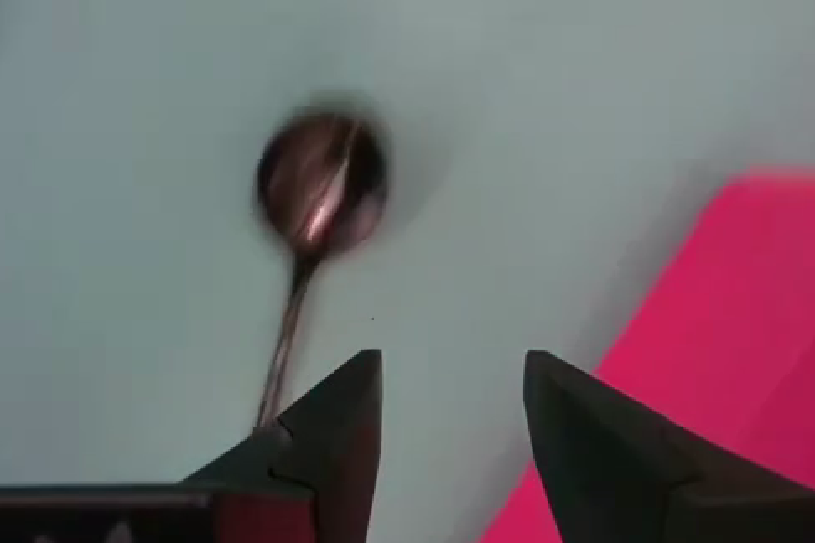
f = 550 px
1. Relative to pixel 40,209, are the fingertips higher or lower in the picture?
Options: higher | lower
lower
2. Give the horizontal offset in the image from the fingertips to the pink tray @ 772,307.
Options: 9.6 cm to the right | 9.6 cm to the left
9.6 cm to the right
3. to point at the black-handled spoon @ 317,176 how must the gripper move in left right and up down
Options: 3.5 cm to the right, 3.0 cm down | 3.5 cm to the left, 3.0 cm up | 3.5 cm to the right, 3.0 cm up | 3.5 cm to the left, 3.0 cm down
3.5 cm to the left, 3.0 cm up
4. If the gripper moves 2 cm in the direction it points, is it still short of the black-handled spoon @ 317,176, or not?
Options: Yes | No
Yes
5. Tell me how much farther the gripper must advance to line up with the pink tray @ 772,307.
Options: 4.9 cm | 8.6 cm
4.9 cm
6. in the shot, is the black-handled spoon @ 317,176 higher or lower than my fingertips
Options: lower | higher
higher
